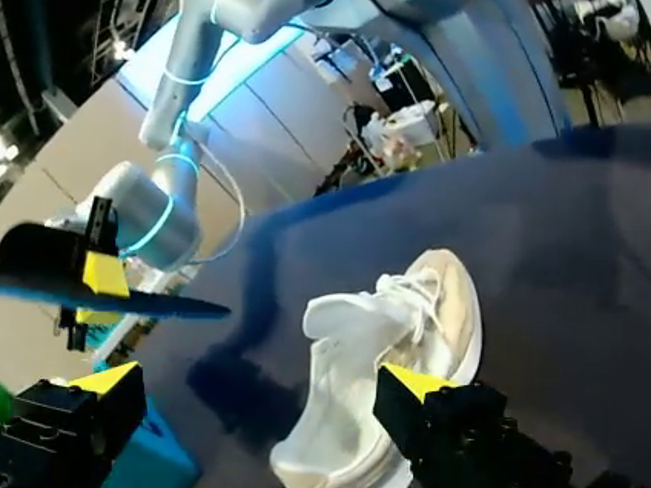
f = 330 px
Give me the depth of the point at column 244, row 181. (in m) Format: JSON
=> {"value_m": 2.350}
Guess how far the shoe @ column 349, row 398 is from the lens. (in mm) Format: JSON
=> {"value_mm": 267}
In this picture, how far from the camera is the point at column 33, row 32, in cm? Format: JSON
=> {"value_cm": 290.2}
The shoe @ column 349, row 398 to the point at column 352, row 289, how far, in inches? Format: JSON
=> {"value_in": 9.3}
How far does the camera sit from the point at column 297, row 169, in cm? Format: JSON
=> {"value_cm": 268.2}
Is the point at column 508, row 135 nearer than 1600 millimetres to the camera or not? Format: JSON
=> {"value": true}
